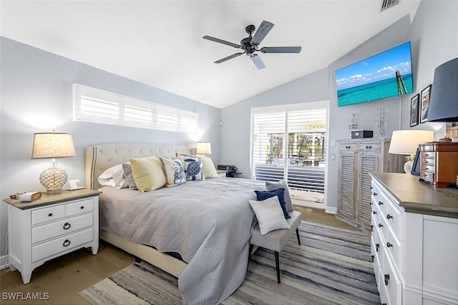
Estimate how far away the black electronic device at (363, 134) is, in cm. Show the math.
Opposite edges: (350, 134), (373, 133)
True span ~ 38.6 cm
Span in pixels = sqrt((373 - 350)**2 + (134 - 133)**2) = 23 px
Focal length ~ 200 px
Depth = focal length * true span / span in pixels = 200 * 38.6 / 23 = 335.7 cm
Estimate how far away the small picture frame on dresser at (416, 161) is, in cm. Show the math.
Opposite edges: (417, 147), (416, 175)
True span ~ 25.6 cm
Span in pixels = sqrt((417 - 416)**2 + (175 - 147)**2) = 28 px
Depth = focal length * true span / span in pixels = 200 * 25.6 / 28 = 182.9 cm
